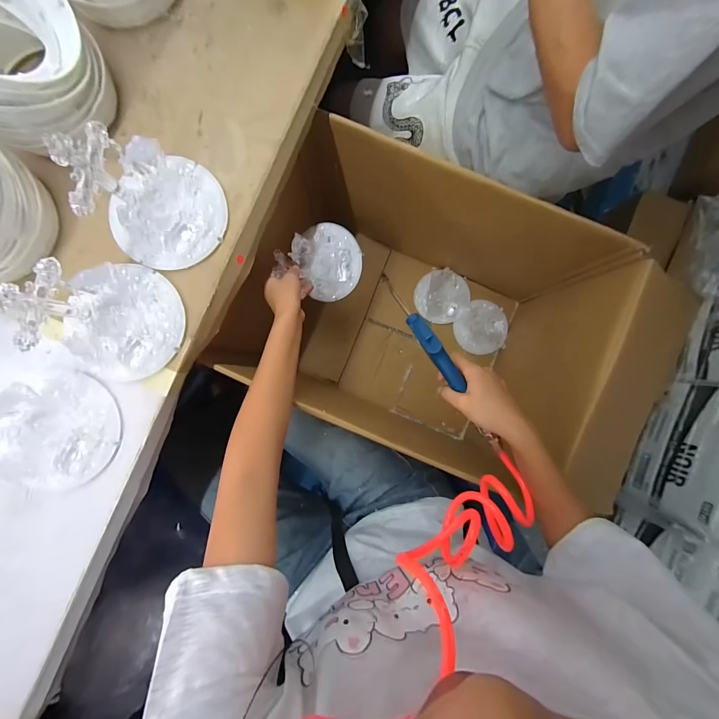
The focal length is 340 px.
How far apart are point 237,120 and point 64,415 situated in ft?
1.29

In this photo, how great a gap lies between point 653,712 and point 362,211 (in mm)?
749

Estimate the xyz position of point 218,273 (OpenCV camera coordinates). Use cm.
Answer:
(-16.7, -10.3, 39.6)

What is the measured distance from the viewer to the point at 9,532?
1.289ft

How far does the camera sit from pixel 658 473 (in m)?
0.97

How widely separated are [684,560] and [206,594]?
112.6 cm

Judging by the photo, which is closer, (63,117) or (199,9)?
(63,117)

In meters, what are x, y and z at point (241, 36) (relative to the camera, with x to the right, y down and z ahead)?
(-0.143, -0.390, 0.395)

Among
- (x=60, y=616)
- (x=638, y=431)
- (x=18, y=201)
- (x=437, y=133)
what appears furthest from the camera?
(x=638, y=431)

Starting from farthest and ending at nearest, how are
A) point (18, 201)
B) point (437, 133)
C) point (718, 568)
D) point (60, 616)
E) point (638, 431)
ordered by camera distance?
point (638, 431) → point (718, 568) → point (437, 133) → point (60, 616) → point (18, 201)

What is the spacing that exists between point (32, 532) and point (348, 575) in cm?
37.7

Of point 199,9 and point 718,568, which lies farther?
point 718,568

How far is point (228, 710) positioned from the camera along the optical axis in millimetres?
211

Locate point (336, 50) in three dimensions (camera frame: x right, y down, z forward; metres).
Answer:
(-0.029, -0.386, 0.409)

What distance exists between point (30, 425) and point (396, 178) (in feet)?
1.98

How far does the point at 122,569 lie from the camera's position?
712mm

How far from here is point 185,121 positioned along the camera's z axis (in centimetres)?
39.5

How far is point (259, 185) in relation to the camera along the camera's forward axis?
399mm

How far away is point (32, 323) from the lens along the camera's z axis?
306 millimetres

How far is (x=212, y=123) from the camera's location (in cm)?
39.7

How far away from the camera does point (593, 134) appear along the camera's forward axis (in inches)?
14.38

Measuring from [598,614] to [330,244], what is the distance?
0.56 metres

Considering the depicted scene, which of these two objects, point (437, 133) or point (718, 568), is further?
point (718, 568)
